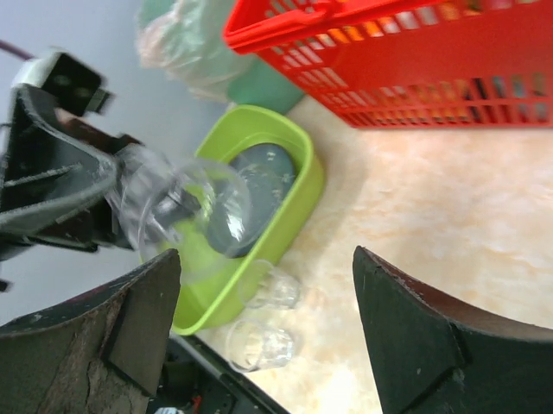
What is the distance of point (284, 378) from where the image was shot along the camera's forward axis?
0.439 meters

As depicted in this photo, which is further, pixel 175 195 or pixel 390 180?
pixel 390 180

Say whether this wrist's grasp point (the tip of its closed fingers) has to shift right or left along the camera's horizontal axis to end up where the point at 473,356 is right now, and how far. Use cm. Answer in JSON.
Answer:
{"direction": "right", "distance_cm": 4.0}

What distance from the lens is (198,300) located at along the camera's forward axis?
59.1 centimetres

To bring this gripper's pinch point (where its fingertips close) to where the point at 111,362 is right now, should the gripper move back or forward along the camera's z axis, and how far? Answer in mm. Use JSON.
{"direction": "back", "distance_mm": 66}

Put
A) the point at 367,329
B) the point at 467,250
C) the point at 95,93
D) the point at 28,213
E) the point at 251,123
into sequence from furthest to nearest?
the point at 251,123
the point at 467,250
the point at 95,93
the point at 28,213
the point at 367,329

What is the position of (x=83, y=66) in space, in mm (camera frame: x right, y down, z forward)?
(-154, -114, 267)

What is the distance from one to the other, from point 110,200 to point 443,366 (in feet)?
0.563

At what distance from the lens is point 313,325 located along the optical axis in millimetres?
441

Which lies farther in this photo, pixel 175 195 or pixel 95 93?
pixel 95 93

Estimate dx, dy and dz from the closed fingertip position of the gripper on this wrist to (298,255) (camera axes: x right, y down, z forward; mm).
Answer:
(36, 47, 349)

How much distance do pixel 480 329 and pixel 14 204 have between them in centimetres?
22.6

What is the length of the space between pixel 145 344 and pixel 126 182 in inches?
4.01

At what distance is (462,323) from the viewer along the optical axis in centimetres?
7.3

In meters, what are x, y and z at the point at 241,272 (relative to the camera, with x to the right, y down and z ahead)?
(-0.046, 0.083, 0.445)

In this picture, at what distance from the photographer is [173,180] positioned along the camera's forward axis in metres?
0.188

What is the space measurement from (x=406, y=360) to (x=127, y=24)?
770 millimetres

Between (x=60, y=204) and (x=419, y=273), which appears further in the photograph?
(x=419, y=273)

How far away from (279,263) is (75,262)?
435 millimetres

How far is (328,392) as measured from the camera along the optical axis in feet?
1.298

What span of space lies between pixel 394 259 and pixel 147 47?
1.401ft

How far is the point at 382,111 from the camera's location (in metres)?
0.429

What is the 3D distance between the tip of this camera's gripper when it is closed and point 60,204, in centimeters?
11.5

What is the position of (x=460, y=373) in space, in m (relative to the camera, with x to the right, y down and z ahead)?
(0.036, 0.032, 0.065)

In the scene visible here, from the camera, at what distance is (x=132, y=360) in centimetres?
9.6

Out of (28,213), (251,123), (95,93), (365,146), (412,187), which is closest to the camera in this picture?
(28,213)

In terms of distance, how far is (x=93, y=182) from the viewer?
0.579 feet
